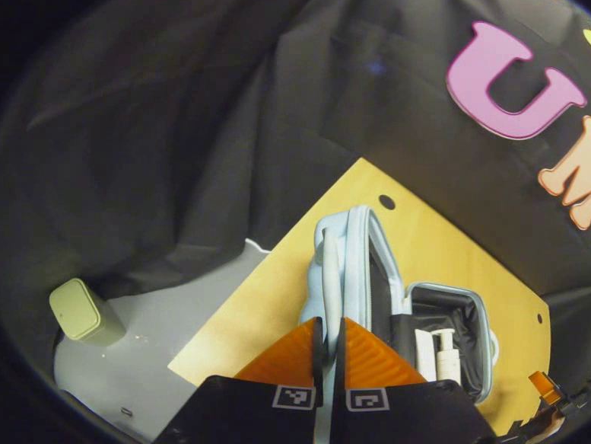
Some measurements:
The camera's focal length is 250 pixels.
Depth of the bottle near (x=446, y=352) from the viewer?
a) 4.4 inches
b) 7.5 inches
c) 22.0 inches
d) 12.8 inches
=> d
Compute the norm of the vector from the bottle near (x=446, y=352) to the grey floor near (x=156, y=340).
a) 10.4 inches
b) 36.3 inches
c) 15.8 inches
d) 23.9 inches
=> b
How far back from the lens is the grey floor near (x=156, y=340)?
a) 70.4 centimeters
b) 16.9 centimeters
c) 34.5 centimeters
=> a
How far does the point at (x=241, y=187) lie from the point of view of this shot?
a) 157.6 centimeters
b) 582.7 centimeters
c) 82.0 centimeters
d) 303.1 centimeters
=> c
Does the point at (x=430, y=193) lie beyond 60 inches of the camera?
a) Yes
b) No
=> b
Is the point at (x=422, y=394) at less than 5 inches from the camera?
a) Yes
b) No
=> a
